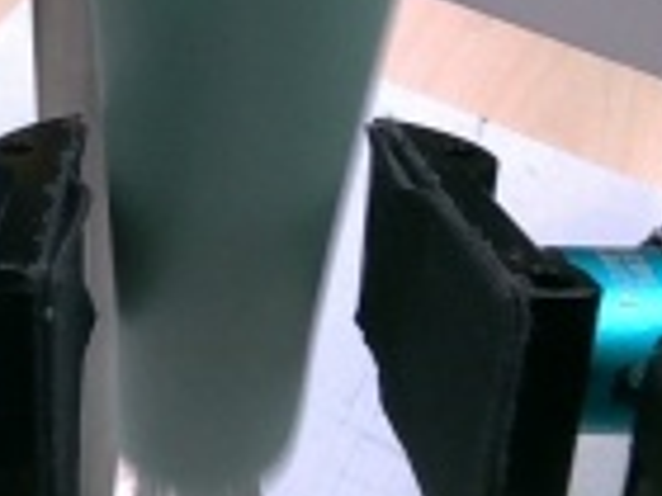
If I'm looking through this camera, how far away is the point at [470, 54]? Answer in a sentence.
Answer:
Seen from the camera, the point at [470, 54] lies at a depth of 23.4 inches.
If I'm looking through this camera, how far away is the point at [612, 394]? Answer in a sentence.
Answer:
Seen from the camera, the point at [612, 394] lies at a depth of 3.2 inches.
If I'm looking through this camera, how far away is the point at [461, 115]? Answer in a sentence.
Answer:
Seen from the camera, the point at [461, 115] lies at a depth of 21.6 inches.
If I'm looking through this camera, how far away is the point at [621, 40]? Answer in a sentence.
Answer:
Seen from the camera, the point at [621, 40] lies at a depth of 60.0 inches.
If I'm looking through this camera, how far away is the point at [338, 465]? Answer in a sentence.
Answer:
Seen from the camera, the point at [338, 465] lies at a depth of 16.7 inches.
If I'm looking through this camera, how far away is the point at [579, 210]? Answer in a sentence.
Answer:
Seen from the camera, the point at [579, 210] lies at a depth of 20.7 inches.
